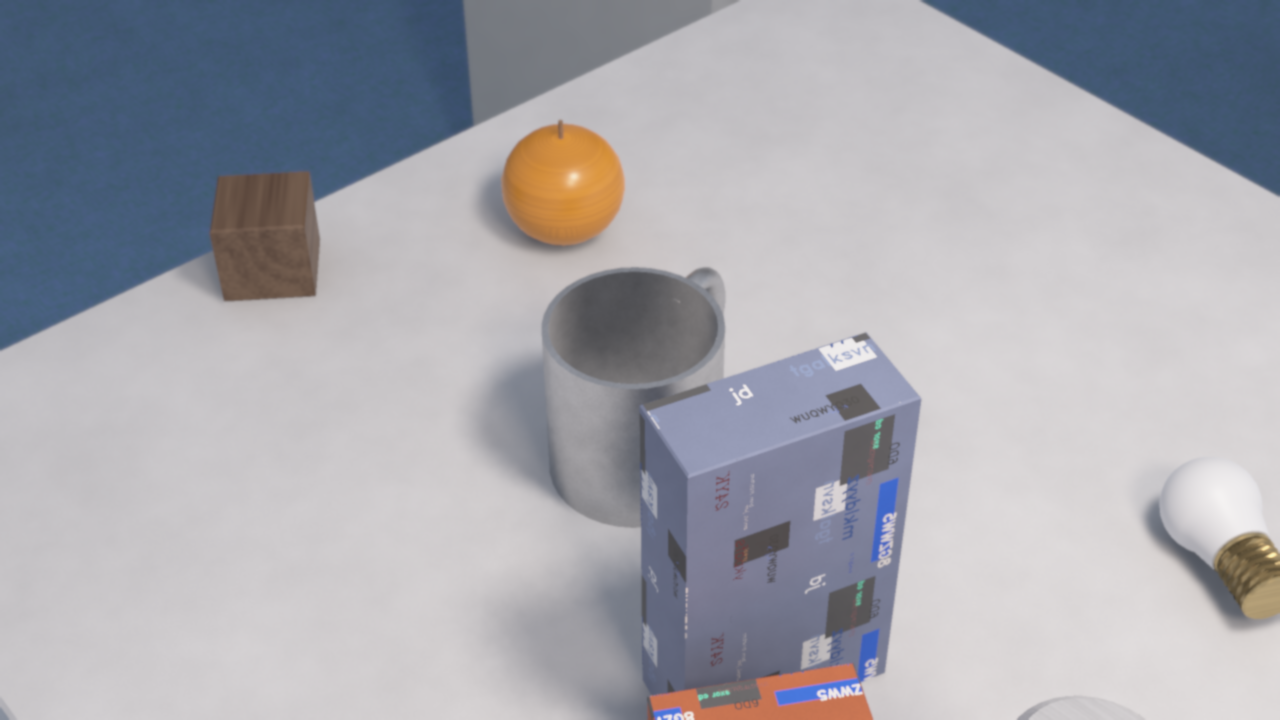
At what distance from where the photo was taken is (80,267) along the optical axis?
233.9cm

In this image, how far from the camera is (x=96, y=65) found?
2.682 metres

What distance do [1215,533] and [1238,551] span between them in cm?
1.2

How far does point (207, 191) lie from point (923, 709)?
1.901 meters

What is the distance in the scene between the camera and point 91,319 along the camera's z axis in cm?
90.0

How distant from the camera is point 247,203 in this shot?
2.930ft

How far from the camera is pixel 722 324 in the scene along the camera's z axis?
0.768 meters

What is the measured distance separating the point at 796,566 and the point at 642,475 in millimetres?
66

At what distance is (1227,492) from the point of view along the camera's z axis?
0.755m

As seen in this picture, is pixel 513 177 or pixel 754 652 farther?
pixel 513 177

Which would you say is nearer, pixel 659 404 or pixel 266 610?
pixel 659 404

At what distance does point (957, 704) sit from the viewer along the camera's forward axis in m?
0.725

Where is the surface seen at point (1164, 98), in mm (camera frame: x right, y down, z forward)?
(745, -372, 2600)

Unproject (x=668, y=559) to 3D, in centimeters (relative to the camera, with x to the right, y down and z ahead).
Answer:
(1.0, 7.1, 65.2)

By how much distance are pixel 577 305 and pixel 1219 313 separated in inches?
12.90

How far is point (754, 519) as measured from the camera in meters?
0.635

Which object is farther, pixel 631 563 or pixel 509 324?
pixel 509 324
